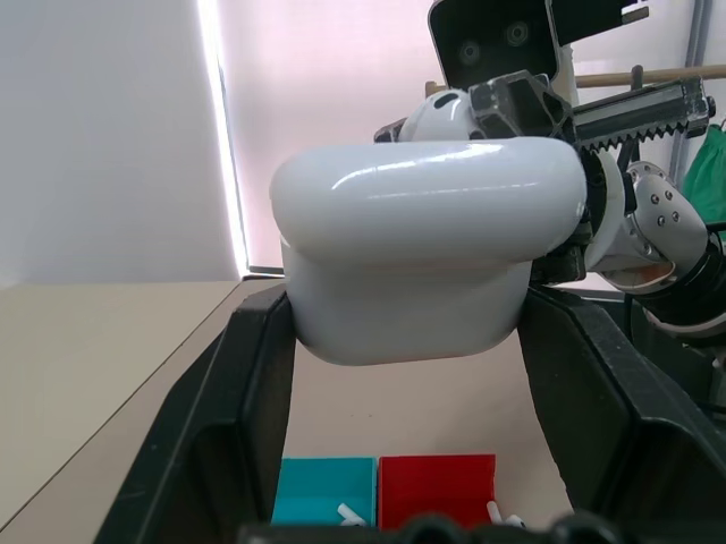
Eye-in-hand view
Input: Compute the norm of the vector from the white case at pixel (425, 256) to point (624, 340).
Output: Roughly 33 mm.
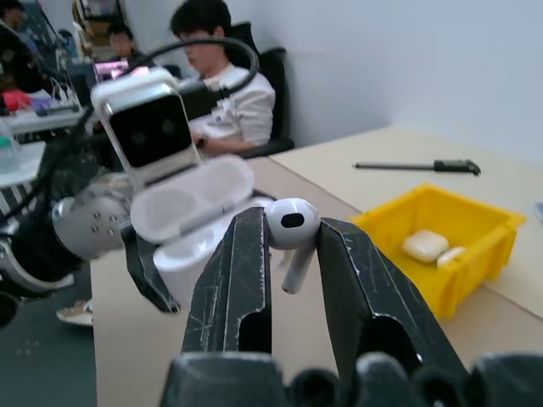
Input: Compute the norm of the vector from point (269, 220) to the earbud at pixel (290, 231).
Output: Roughly 7 mm.
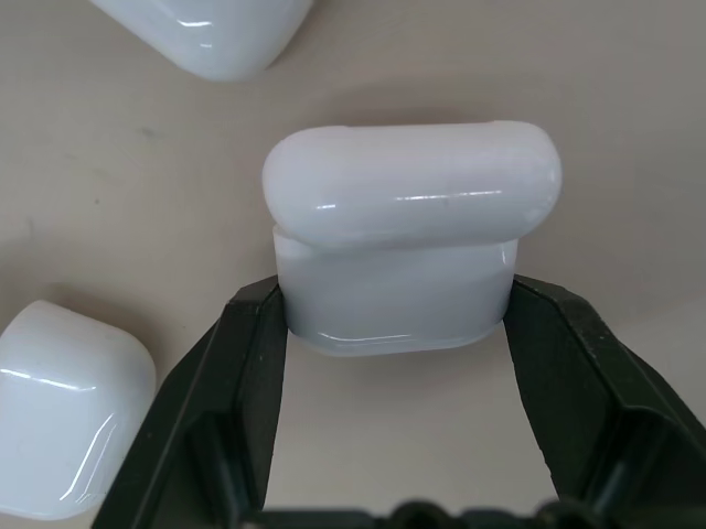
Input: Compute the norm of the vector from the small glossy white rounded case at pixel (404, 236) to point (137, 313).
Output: Roughly 70 mm.
